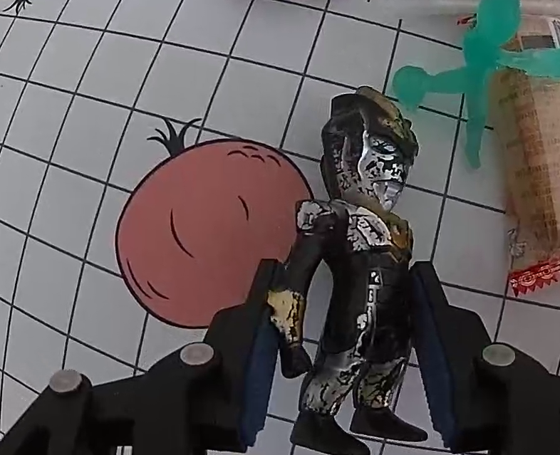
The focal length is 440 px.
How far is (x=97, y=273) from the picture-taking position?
0.148 meters

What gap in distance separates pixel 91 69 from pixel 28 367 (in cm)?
12.1

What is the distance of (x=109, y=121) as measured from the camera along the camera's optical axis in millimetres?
154

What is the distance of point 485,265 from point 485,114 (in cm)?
5.3

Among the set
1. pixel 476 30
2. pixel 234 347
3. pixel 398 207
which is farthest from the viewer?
pixel 398 207

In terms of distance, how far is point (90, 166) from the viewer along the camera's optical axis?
152 millimetres

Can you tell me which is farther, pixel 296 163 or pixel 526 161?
pixel 296 163

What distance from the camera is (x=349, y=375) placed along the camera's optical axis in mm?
103

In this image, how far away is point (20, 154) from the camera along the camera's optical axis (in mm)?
156

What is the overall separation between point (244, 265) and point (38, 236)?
83 millimetres

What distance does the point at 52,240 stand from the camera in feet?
0.495

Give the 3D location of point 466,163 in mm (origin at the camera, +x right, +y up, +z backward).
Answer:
(65, 21, -141)

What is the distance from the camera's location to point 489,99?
0.441 feet

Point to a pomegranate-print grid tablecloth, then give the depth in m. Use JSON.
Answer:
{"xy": [58, 99], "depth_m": 0.157}

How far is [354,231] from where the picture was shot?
4.28 inches

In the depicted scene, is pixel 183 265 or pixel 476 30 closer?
pixel 476 30

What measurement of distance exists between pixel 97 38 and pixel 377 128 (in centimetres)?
12.3

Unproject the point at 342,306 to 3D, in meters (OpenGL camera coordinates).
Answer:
(0.015, -0.020, -0.106)
